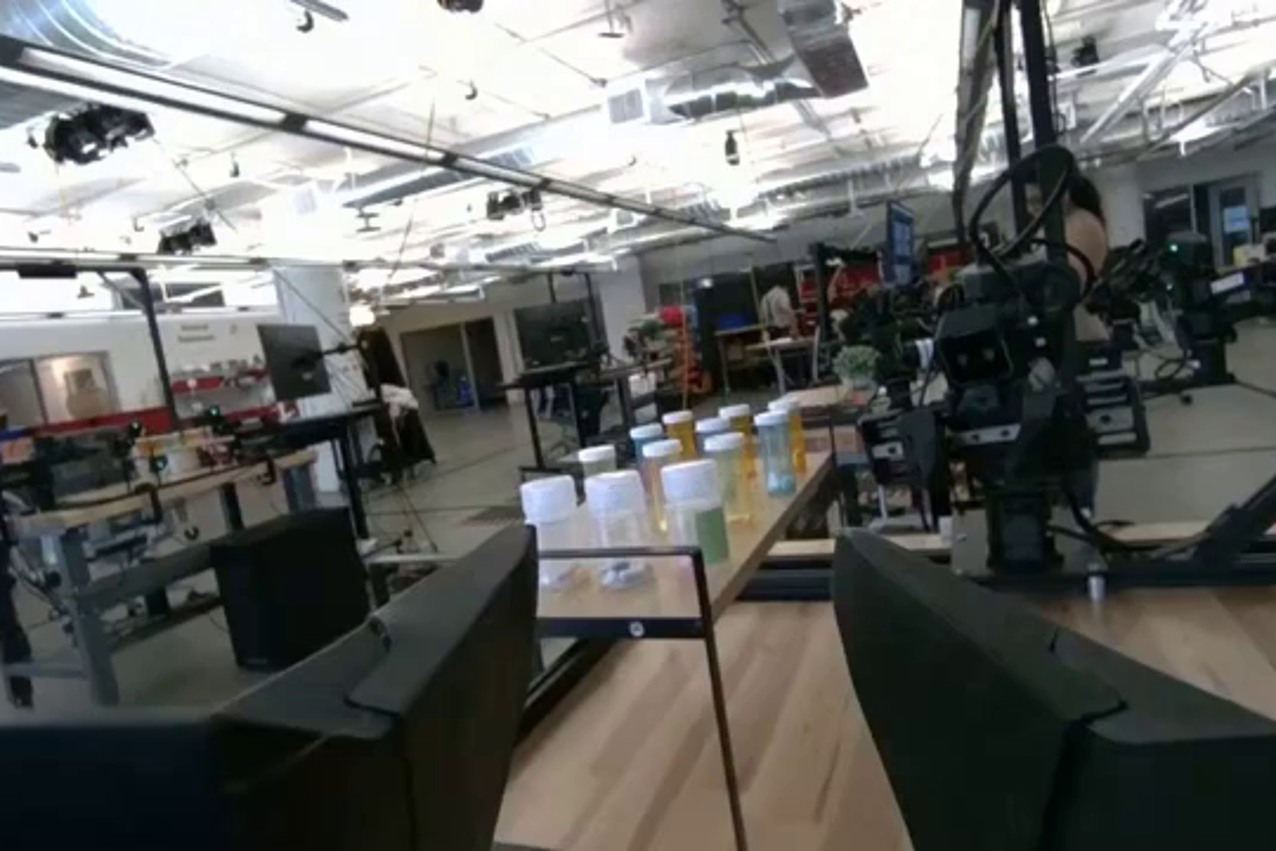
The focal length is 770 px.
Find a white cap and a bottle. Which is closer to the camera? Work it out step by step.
White cap: pixel (613, 488), depth: about 42.4 cm
Bottle: pixel (776, 483), depth: about 59.1 cm
Comparison: 42.4 < 59.1
Closer to the camera: white cap
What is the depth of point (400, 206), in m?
4.91
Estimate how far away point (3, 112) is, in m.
3.04
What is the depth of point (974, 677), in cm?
7.2
